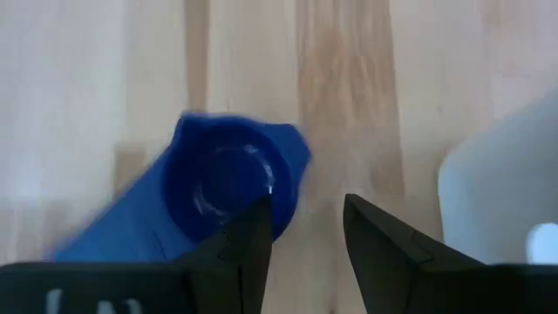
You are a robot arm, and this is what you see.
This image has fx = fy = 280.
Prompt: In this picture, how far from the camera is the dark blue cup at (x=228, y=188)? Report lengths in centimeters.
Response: 11.3 cm

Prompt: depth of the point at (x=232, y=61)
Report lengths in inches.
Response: 5.2 in

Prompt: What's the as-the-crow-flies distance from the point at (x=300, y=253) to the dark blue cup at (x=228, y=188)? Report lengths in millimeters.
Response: 40 mm

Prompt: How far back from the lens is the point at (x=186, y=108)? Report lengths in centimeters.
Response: 13.0 cm

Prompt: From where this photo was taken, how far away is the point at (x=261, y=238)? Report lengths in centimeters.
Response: 7.9 cm

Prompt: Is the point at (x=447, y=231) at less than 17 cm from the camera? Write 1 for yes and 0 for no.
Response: 1

